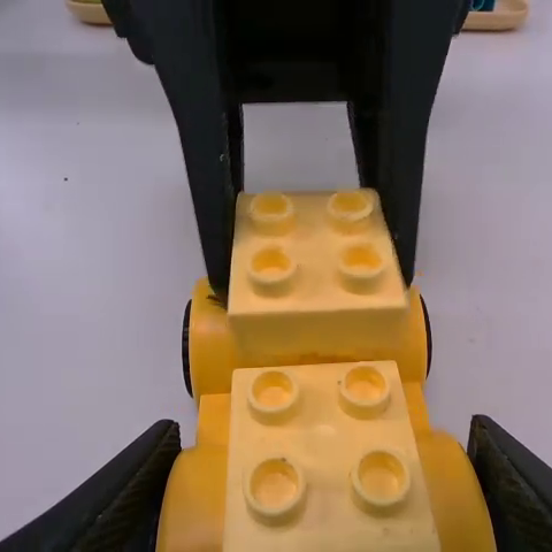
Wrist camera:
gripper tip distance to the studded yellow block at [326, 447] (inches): 1.0
